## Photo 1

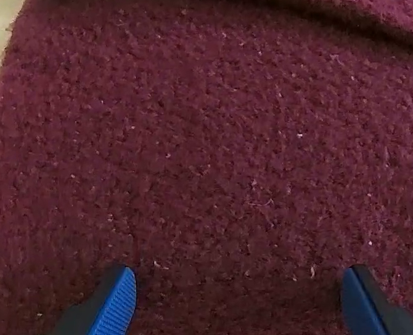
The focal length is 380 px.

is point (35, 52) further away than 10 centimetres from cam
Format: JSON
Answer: {"estimate": true}
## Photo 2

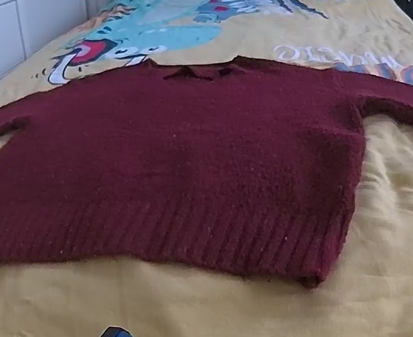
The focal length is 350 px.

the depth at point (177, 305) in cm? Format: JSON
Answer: {"estimate_cm": 24.5}
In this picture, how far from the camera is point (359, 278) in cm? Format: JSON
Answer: {"estimate_cm": 23.9}
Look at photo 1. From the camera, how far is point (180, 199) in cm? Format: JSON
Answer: {"estimate_cm": 12.1}
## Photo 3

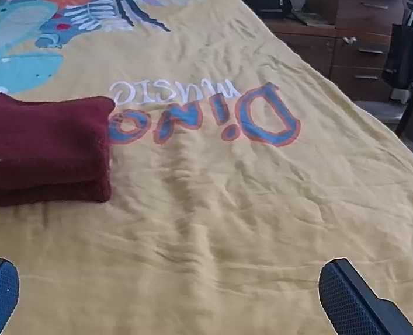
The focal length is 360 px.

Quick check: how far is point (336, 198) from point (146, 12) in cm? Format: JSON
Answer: {"estimate_cm": 111.3}
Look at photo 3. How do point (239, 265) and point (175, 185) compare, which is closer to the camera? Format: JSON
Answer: {"estimate": "point (239, 265)"}
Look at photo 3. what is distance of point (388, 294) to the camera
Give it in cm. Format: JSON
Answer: {"estimate_cm": 35.5}
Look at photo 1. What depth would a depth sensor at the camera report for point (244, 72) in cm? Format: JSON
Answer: {"estimate_cm": 13.7}
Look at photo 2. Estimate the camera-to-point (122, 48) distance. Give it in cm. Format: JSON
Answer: {"estimate_cm": 86.3}
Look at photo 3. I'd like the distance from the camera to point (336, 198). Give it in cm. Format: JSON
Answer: {"estimate_cm": 48.1}
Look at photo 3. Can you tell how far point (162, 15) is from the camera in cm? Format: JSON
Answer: {"estimate_cm": 128.6}
